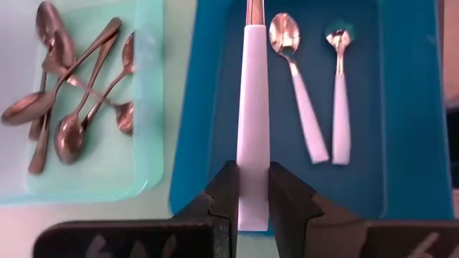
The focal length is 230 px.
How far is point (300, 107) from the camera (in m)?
0.222
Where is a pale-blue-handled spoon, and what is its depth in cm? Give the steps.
Position in the image: (252, 107)
Edge pixels: (239, 115), (269, 115)
Size in pixels = 269 − 239 = 30 px
Physical size ≈ 1.4 cm
Distance = focal length × physical size ÷ size in pixels = 230 × 1.4 ÷ 30 = 10.7 cm
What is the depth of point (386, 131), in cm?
21.1
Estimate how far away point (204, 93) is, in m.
0.224
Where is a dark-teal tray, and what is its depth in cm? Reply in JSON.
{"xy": [409, 107], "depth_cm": 18.8}
